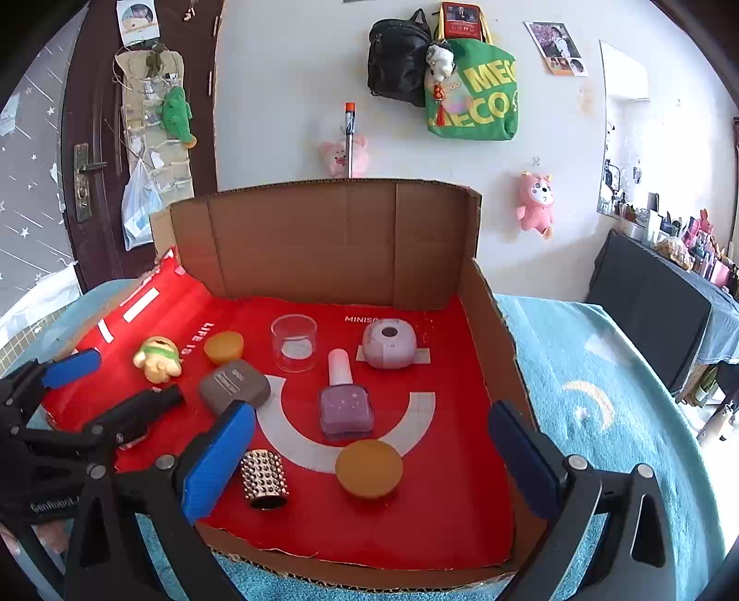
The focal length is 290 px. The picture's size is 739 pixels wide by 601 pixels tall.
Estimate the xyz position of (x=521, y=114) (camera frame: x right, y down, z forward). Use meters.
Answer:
(0.571, -0.782, 0.744)

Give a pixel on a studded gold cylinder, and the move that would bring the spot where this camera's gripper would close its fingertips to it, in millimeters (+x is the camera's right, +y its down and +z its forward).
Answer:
(264, 478), offset (-57, 47, -3)

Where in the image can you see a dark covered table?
(660, 305)

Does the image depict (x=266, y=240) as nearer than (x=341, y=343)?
No

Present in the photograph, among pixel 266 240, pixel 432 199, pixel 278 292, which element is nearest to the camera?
pixel 432 199

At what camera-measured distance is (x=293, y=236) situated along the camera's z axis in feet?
0.92

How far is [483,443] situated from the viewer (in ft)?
0.51

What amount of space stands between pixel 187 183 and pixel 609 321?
1.38 m

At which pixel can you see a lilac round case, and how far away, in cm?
(389, 343), 22.7 cm

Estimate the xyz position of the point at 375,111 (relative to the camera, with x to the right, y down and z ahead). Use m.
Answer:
(0.020, -0.796, 0.861)

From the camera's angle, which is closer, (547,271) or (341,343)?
(341,343)

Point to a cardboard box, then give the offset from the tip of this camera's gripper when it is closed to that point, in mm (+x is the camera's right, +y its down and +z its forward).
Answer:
(323, 240), offset (-49, -119, 149)

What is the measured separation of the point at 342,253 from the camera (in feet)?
0.93

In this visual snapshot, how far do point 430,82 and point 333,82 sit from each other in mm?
413

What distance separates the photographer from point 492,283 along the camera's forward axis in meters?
1.16

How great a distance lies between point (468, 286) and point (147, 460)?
0.995ft

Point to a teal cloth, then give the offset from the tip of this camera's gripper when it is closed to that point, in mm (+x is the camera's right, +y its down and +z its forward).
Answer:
[591, 393], offset (206, 31, 70)

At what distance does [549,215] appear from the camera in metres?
0.87

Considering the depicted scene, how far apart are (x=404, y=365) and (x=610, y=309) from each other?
1.16 meters

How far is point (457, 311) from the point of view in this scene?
10.51 inches

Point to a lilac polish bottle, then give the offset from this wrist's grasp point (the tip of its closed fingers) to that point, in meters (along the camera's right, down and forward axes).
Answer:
(344, 397), offset (-0.018, 0.014, 0.051)

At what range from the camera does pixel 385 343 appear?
0.745ft

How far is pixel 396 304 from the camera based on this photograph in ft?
0.99
